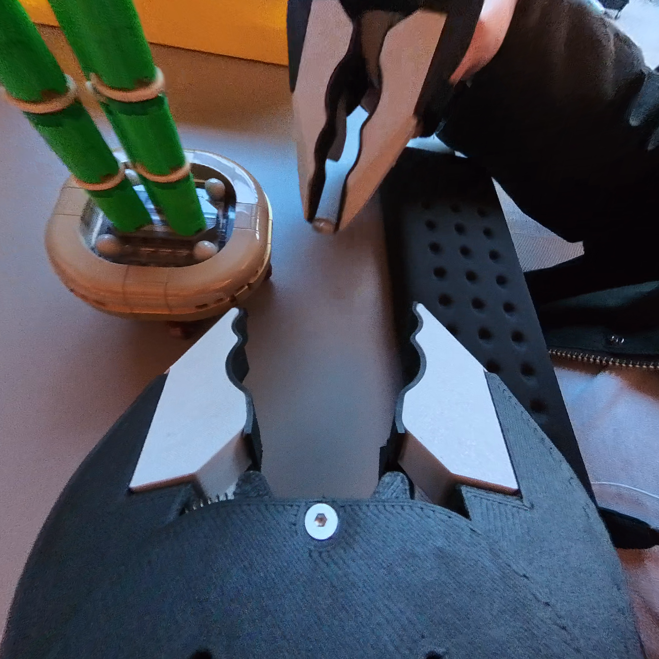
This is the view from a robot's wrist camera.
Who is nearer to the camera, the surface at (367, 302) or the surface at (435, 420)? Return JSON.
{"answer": "surface at (435, 420)"}
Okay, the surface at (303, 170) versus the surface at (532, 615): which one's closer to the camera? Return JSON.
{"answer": "surface at (532, 615)"}
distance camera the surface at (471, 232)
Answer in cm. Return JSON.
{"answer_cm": 20.4}
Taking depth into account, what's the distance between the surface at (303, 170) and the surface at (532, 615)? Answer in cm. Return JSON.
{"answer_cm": 18.1}
